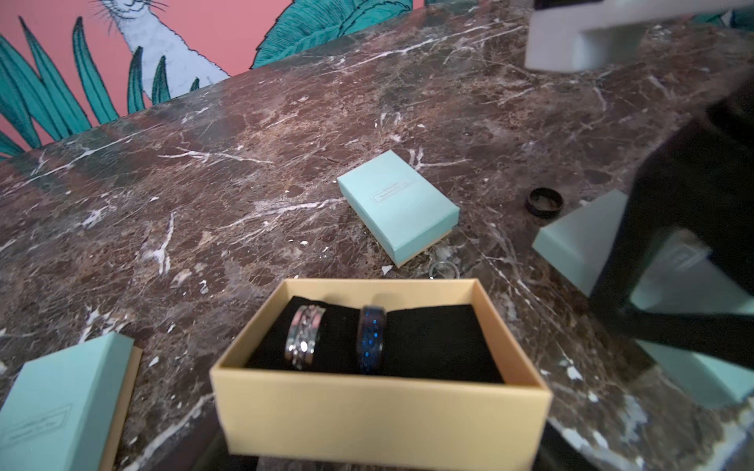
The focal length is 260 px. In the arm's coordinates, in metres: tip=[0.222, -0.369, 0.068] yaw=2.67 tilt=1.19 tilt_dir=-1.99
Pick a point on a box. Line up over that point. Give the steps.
Box: at (404, 210)
Going straight down, the gripper lands at: (383, 407)
Offset right in the picture ≈ 0.021 m
Offset up in the picture ≈ 0.103 m
Picture right, in the arm's axes = (cos(yaw), sin(yaw)) = (cos(2.67), sin(2.67)) = (-0.891, 0.454)
Picture up, in the arm's axes = (-sin(yaw), cos(yaw)) = (-0.454, -0.891)
Move = offset right · picture right + offset up · picture up = 0.021 · (-0.891, 0.454) + 0.103 · (-0.454, -0.891) = (-0.065, -0.082) m
Target = tip + move = (0.222, -0.369) + (-0.065, -0.082) = (0.157, -0.451) m
Length of the move = √((-0.065)² + (-0.082)²) = 0.105 m
Lined up before the move (within 0.02 m)? 0.105 ≥ 0.02, so no
